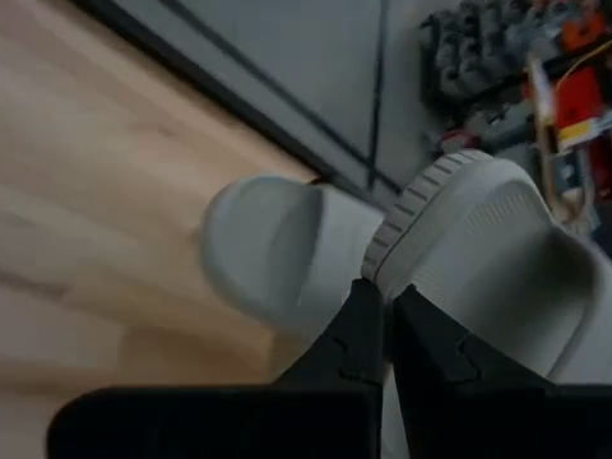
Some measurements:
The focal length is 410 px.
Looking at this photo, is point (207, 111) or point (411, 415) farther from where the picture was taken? point (207, 111)
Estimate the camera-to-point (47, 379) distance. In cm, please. 30.8
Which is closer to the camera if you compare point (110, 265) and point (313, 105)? point (110, 265)
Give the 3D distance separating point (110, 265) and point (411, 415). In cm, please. 33.6
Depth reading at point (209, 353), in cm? 39.8
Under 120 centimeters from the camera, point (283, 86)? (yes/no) No.
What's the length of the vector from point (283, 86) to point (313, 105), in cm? 19.8
